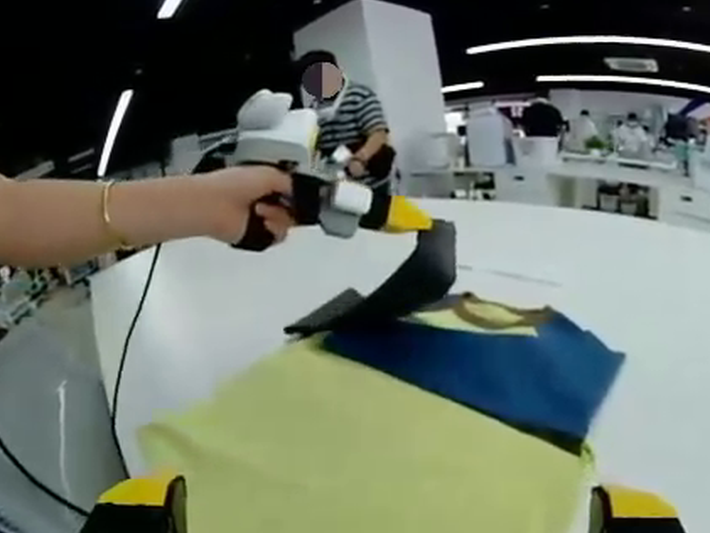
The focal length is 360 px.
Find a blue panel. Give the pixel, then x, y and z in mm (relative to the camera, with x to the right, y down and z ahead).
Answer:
(483, 368), at (120, 94, 311)

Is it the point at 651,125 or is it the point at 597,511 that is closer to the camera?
the point at 597,511

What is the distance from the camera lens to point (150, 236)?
251mm

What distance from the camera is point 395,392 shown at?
1.008 ft

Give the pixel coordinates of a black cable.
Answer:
(113, 410)

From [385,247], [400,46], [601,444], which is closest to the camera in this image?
[601,444]

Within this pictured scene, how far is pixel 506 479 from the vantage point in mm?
193

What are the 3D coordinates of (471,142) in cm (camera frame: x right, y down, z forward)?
(85.1, -96.1, 249.6)

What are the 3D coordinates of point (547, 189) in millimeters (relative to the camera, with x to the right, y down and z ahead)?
(1293, -568, 2168)

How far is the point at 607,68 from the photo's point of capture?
12.440ft

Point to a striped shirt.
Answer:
(349,120)

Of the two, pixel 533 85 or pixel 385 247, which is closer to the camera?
pixel 385 247

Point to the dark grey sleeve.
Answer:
(392, 290)

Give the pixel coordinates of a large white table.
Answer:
(702, 341)

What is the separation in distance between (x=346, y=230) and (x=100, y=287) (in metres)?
1.267

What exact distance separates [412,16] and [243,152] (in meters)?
3.833

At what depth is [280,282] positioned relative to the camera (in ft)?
2.193

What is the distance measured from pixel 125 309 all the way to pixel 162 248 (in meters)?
0.820

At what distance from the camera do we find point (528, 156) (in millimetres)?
2237

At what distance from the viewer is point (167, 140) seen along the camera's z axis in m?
4.736

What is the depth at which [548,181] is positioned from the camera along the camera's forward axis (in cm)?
217.6

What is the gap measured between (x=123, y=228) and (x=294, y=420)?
220 mm
